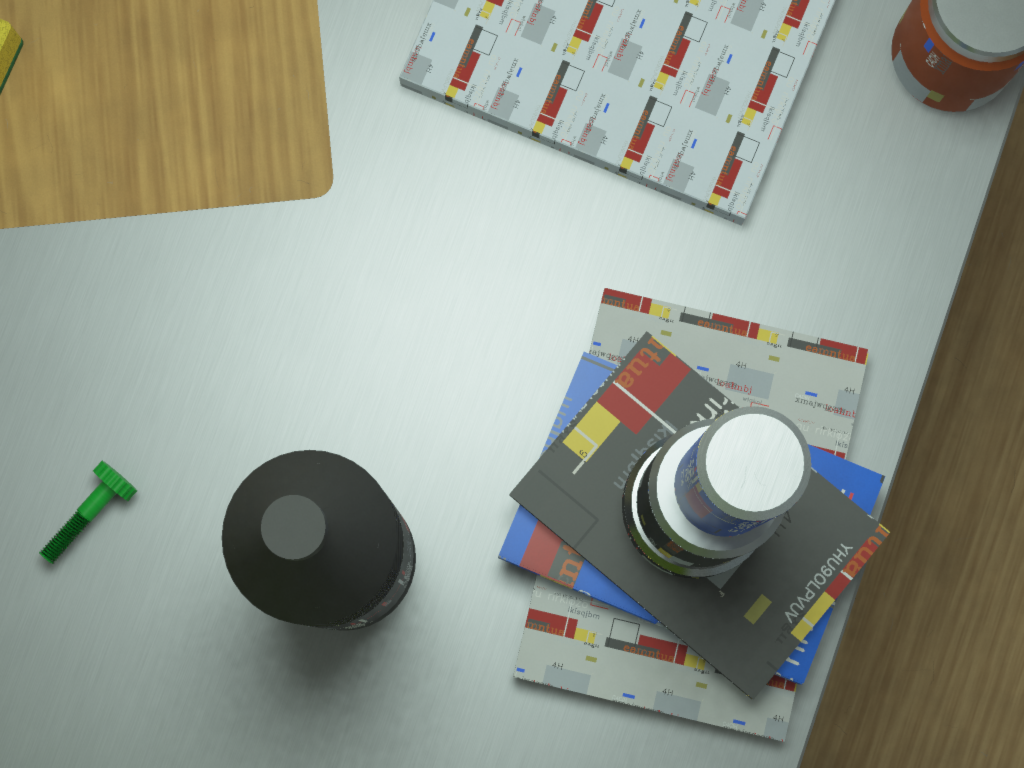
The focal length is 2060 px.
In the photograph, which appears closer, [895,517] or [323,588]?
[323,588]

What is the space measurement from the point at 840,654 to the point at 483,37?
0.821 meters

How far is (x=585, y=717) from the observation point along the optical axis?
1.254 meters

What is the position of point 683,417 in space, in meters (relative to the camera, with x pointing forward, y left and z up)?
(1.228, -0.102, -0.020)

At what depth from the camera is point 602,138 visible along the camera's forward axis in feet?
4.195

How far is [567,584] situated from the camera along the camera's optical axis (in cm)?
122.6

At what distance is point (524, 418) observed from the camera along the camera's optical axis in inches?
50.30

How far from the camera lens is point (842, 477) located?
4.048 ft

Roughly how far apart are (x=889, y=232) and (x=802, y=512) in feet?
0.647

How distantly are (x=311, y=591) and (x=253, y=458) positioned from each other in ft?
0.929

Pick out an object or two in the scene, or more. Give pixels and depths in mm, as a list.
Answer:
- bolt (89,509): 1249 mm
- book (729,604): 1214 mm

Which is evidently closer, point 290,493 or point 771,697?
point 290,493

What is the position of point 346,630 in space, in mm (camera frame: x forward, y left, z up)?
(1259, 101, -151)

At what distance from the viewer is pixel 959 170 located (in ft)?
4.263

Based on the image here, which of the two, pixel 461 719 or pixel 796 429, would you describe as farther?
pixel 461 719

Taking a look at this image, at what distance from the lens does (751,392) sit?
1261mm

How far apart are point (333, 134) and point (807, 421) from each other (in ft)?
1.139

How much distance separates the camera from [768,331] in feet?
4.153
